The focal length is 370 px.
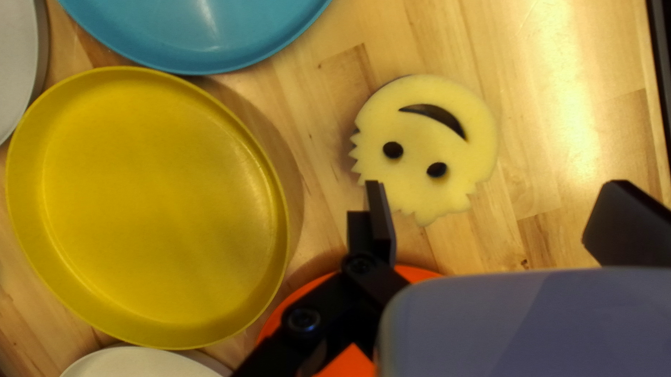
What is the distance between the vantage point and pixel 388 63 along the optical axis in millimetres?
279

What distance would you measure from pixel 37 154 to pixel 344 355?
330 mm

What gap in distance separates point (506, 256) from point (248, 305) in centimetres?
23.4

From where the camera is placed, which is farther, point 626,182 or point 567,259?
point 567,259

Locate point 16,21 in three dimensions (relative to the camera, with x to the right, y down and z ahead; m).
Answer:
(-0.252, -0.140, 0.296)

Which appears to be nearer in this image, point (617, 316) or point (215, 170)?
point (617, 316)

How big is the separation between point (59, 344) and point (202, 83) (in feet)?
1.07

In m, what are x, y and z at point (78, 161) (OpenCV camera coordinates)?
(-0.224, -0.032, 0.328)

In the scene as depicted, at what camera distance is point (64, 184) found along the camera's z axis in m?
0.34

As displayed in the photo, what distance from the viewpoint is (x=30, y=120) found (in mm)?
300

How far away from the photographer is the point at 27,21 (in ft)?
0.97

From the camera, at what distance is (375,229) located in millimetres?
114

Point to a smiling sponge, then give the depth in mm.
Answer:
[440, 137], 254 mm

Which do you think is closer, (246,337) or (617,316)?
(617,316)

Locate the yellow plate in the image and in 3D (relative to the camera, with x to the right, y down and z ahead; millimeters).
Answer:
(147, 209), at (-168, 11, 336)

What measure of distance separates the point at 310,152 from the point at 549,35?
0.631 ft

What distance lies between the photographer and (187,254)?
0.34 m

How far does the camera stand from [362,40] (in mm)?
277

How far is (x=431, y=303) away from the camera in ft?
0.24
